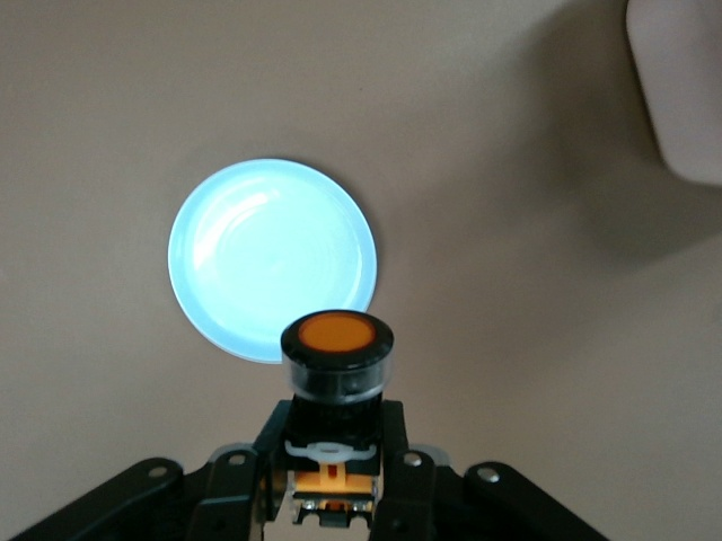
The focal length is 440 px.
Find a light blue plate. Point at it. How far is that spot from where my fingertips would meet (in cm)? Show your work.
Where the fingertips would meet: pixel (337, 440), depth ≈ 16.4 cm
Light blue plate: pixel (272, 242), depth ≈ 39.9 cm
Ahead = object depth - fingertip depth = 39.9 - 16.4 = 23.5 cm
Right of the fingertips ≈ -7.4 cm
Down from the fingertips ≈ -9.2 cm
Straight-line distance = √(ahead² + right² + down²) = √(23.5² + (-7.4)² + (-9.2)²) = 26.3 cm
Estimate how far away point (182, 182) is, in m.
0.386
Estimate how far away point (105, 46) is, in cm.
35.7
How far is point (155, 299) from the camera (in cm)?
40.9
